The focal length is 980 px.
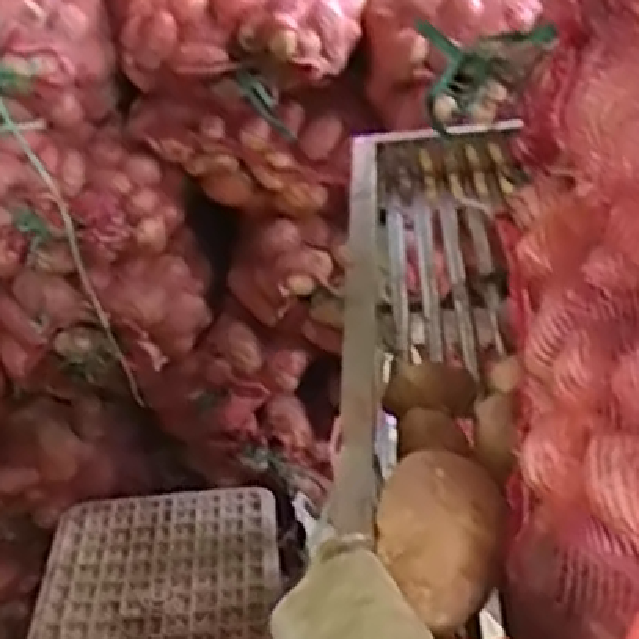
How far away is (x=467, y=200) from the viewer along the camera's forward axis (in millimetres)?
1216

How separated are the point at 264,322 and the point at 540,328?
3.428 feet

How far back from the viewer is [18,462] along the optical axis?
1.80 metres

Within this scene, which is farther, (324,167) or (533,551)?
(324,167)

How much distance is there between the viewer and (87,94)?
1453 mm

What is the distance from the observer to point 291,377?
1712 millimetres

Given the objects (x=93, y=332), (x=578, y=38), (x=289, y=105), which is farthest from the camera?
(x=93, y=332)

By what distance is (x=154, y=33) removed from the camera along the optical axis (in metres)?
1.41

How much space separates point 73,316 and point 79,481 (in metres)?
0.43

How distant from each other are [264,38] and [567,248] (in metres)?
0.86

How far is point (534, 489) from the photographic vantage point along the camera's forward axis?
1.816 ft

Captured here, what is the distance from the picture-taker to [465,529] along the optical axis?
574 millimetres

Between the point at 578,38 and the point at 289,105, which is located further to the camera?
the point at 289,105

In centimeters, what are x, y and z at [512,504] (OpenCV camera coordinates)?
(11.7, 11.2, 58.5)

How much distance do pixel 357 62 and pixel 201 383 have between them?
1.891 feet

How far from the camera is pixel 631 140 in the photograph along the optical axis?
0.48 meters

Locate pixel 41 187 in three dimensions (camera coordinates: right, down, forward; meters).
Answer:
(-0.409, -0.193, 1.458)

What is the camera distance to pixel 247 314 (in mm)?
1644

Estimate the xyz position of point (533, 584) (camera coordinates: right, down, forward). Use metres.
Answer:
(0.115, 0.143, 0.518)

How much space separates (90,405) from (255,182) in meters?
0.55

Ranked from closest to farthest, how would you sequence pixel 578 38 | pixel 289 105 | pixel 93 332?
pixel 578 38
pixel 289 105
pixel 93 332

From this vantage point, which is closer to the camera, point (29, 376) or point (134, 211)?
point (134, 211)

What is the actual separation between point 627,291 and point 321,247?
984 millimetres
